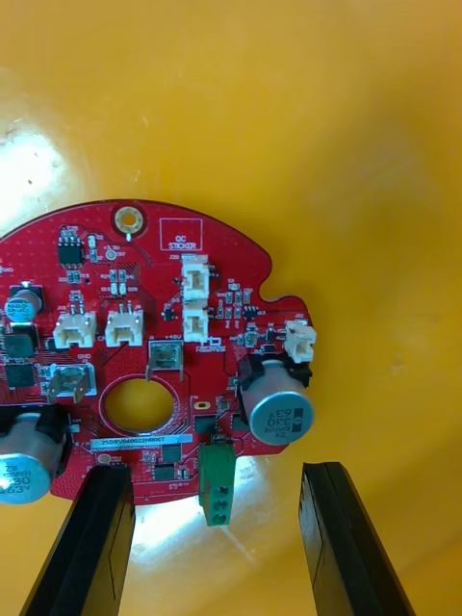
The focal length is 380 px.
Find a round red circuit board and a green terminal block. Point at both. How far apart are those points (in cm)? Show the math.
Round red circuit board: pixel (164, 289), depth ≈ 9.0 cm
Green terminal block: pixel (218, 481), depth ≈ 10.2 cm
Offset across the image ≈ 5.4 cm
Depth offset = 10.2 - 9.0 = 1.2 cm
Total distance = sqrt(offset across the image^2 + depth offset^2) = sqrt(5.4^2 + 1.2^2) = 5.5 cm
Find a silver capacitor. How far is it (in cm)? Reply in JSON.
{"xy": [279, 408], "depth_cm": 8.7}
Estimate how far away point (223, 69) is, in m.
0.092
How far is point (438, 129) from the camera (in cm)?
10.2
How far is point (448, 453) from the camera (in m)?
0.127
